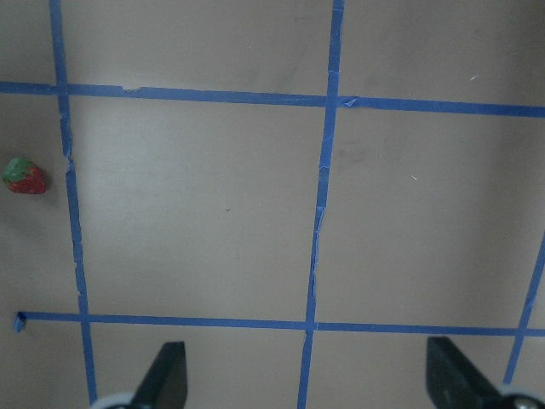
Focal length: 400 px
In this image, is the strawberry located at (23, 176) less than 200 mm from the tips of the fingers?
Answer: nope
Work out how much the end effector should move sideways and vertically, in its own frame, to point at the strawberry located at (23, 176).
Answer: 236 mm left, 63 mm up
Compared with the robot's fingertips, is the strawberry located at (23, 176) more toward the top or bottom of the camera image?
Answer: top
